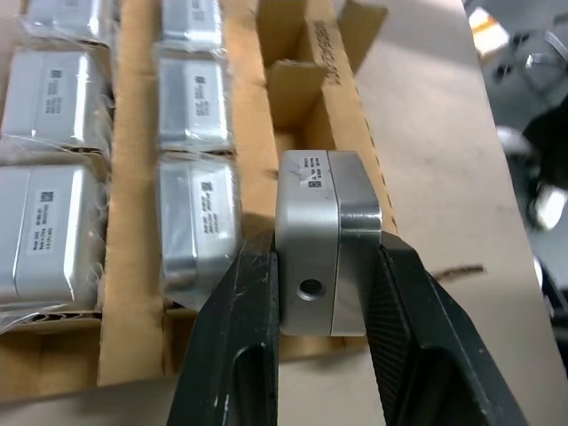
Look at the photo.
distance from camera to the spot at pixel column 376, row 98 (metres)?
0.237
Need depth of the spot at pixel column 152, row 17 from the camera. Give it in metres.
0.151
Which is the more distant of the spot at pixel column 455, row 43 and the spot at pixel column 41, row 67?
spot at pixel column 455, row 43
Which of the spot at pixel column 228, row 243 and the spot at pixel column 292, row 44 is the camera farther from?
spot at pixel column 292, row 44
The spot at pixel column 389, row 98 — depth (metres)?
0.240
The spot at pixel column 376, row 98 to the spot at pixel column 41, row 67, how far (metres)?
0.192
